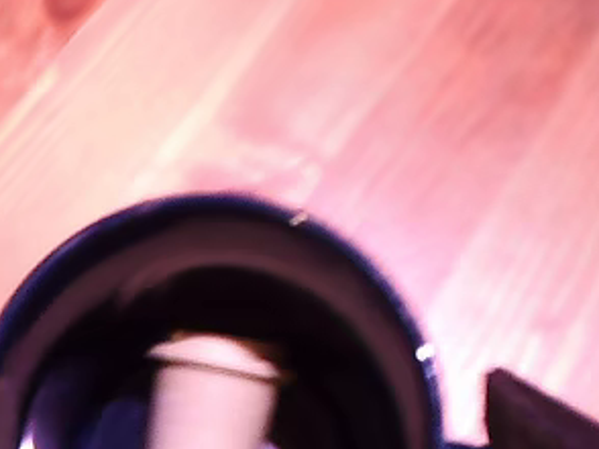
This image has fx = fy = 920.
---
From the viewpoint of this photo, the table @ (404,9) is 0.30 meters away.
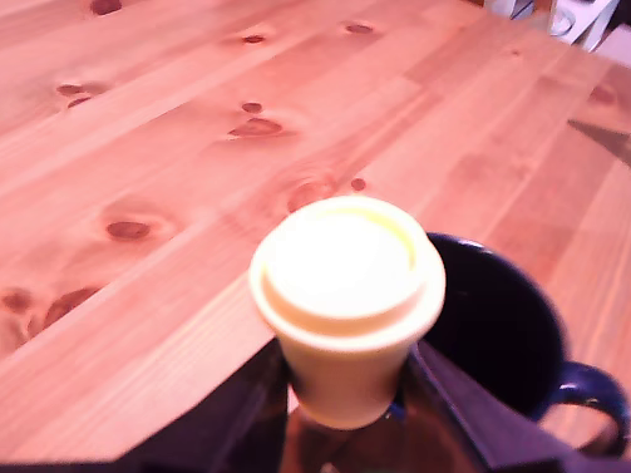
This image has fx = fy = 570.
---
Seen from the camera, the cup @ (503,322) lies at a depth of 0.22 meters.
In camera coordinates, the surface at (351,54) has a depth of 0.50 meters.
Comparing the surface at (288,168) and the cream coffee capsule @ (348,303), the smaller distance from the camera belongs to the cream coffee capsule @ (348,303).
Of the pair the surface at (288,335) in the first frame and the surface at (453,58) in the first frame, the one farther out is the surface at (453,58) in the first frame.
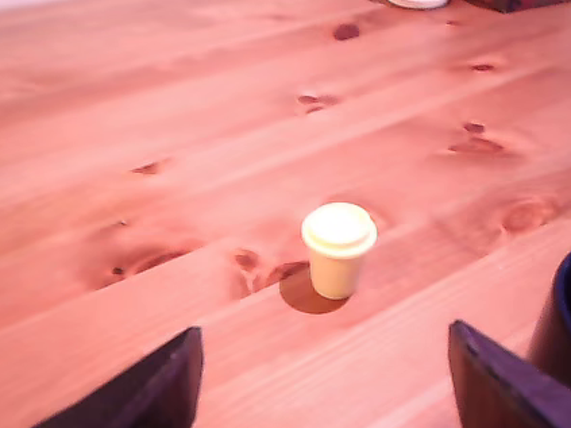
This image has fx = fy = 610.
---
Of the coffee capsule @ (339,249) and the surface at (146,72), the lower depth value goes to the coffee capsule @ (339,249).
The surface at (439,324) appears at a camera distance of 0.31 meters.
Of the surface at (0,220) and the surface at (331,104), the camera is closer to the surface at (0,220).
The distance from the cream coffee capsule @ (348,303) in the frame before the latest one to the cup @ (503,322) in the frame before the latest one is 0.14 meters.
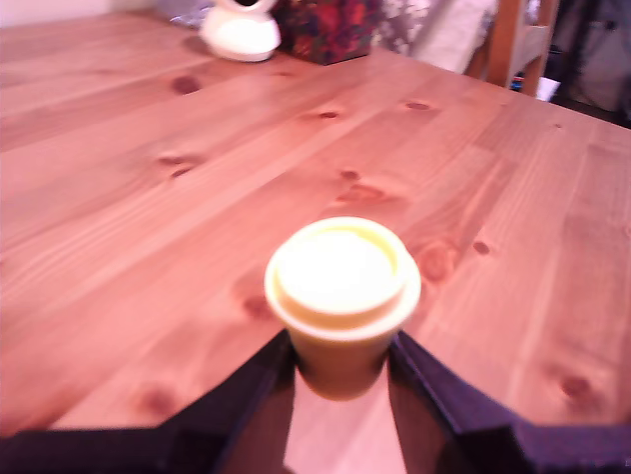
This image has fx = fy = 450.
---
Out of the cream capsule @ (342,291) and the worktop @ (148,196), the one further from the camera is the worktop.
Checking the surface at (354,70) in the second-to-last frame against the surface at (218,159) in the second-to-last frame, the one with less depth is the surface at (218,159) in the second-to-last frame.
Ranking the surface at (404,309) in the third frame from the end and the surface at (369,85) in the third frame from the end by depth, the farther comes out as the surface at (369,85) in the third frame from the end.
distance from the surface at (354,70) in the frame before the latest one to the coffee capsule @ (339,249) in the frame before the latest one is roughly 0.27 meters
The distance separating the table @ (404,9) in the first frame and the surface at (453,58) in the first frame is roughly 0.02 meters.
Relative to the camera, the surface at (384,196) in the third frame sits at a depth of 0.39 meters.
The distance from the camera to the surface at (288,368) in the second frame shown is 0.12 meters.
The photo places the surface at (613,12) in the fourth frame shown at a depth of 2.19 meters.
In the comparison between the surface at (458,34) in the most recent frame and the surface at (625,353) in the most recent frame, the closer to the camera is the surface at (625,353) in the most recent frame.
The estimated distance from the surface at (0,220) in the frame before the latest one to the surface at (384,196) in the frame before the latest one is 0.23 meters.
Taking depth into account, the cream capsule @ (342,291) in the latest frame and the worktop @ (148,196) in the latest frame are 0.21 meters apart.
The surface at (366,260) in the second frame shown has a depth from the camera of 0.10 meters.
